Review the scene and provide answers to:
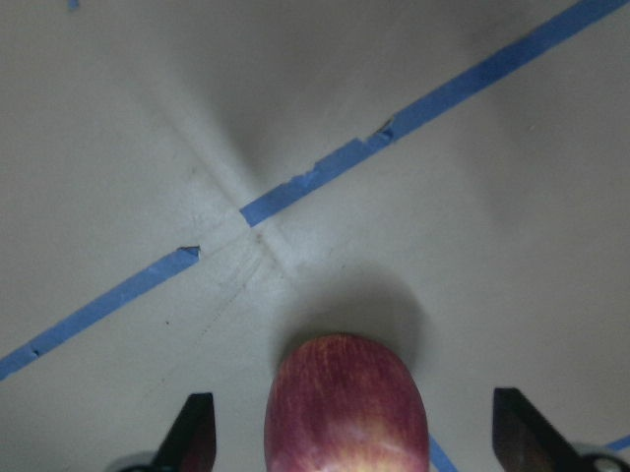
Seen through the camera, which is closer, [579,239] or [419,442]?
[419,442]

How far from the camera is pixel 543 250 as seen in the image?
208 mm

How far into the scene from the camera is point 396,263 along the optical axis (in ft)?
0.686

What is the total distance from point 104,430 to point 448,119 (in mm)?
240

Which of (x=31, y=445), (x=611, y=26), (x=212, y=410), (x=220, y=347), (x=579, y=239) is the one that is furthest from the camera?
(x=31, y=445)

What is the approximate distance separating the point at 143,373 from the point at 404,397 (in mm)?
133

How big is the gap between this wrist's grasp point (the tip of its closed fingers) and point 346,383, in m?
0.029

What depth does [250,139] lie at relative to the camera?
18.3 centimetres

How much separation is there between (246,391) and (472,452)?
137mm

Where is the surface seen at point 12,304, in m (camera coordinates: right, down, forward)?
(-0.144, 0.032, 0.216)

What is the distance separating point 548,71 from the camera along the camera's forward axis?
0.572 ft

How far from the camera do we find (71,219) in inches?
7.78

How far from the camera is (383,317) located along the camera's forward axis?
22.2 centimetres

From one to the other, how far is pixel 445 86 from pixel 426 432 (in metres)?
0.143

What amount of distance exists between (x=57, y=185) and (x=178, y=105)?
2.50 inches

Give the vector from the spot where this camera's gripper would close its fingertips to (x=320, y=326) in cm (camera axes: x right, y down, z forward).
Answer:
(-1.0, -1.3, 6.4)

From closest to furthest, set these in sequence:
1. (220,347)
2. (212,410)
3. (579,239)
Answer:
(212,410), (579,239), (220,347)

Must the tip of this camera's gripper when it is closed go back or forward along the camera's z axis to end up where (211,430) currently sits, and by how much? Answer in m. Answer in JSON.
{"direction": "back", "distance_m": 0.019}

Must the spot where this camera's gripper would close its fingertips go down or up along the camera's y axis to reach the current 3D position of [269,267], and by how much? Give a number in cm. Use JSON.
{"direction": "up", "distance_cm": 4.3}

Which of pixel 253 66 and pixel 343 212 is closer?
pixel 253 66

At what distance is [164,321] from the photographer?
22.1 cm

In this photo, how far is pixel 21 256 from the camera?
0.205 metres

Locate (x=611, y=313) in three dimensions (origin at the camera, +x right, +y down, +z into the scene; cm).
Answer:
(14.5, 3.8, 22.4)

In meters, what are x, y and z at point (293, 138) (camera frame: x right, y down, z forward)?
(-0.009, -0.039, 0.183)

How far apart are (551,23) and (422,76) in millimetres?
49

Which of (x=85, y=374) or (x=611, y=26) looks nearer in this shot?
(x=611, y=26)

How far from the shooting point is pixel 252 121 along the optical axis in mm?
180
